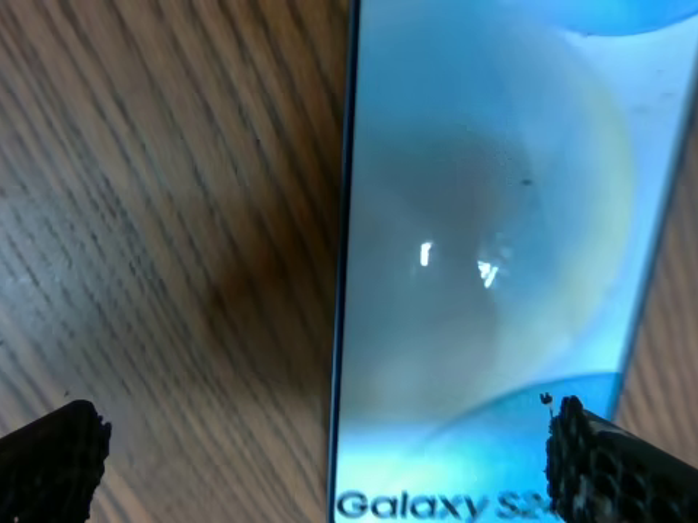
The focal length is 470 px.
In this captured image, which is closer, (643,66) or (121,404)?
(643,66)

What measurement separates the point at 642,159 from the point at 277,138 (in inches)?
3.50

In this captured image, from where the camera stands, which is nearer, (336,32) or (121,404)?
(336,32)

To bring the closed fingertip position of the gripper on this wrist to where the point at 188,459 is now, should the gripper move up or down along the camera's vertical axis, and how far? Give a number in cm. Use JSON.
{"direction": "down", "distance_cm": 2.5}

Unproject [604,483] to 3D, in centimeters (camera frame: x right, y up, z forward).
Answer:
(4.3, -3.8, 8.1)

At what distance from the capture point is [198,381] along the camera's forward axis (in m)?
0.130

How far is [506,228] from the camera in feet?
0.382

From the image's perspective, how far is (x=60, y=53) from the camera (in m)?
0.104

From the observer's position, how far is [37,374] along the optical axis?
12.6 cm

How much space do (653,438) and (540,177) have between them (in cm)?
9.4

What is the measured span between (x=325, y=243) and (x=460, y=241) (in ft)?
0.110

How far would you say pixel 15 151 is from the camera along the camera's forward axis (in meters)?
0.109

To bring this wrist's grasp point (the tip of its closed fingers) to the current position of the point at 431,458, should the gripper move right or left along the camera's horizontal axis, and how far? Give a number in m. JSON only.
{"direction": "right", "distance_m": 0.027}

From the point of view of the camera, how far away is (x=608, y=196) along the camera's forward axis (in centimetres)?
11.7

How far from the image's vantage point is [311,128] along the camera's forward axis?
11.3 cm

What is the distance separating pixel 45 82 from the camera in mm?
106

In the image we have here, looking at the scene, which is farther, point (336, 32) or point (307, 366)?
point (307, 366)

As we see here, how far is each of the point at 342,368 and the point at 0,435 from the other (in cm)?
10.0

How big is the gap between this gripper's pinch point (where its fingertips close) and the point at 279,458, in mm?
53

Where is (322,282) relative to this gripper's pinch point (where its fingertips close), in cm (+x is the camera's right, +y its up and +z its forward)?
(-0.3, 2.8, 2.9)

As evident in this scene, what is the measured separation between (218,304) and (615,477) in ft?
0.307

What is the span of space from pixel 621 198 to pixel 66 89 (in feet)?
0.444

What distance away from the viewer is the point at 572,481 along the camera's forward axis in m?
0.090

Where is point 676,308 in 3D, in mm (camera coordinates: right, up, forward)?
(92, -13, 135)

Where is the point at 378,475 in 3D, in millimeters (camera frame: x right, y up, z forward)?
(8, -61, 133)
